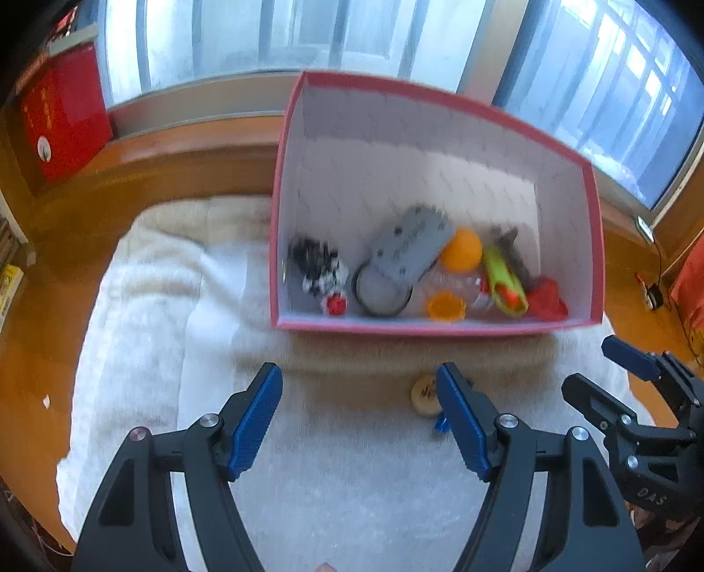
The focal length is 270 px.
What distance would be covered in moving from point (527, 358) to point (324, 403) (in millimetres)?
187

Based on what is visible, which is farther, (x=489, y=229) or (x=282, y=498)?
(x=489, y=229)

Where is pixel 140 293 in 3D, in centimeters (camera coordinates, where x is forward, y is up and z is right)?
(19.8, 0.1, -20.9)

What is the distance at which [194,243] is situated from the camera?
0.765ft

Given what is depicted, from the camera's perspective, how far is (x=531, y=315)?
197 mm

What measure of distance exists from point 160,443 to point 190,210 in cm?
24.0

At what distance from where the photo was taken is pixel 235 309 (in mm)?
208

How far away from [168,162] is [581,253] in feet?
1.368

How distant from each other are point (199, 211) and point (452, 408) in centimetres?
27.2

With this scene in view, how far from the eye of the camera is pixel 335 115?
175mm

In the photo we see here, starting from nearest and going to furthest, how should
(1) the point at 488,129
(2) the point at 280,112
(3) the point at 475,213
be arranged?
1. (1) the point at 488,129
2. (3) the point at 475,213
3. (2) the point at 280,112

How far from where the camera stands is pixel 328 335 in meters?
0.199

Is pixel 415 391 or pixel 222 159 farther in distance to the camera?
pixel 222 159

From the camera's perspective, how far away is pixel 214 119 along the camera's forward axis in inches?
9.53

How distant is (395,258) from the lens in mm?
189

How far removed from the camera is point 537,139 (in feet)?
0.522

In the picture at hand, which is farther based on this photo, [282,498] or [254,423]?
[282,498]

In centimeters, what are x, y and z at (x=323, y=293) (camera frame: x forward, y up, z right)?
(19.5, 0.1, -2.4)

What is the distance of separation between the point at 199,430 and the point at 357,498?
0.132m

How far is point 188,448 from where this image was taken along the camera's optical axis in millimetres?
58

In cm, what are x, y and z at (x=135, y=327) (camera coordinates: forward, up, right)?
(18.2, -2.9, -20.1)

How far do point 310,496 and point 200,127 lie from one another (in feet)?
1.217

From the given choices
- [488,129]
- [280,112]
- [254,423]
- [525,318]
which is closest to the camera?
[254,423]
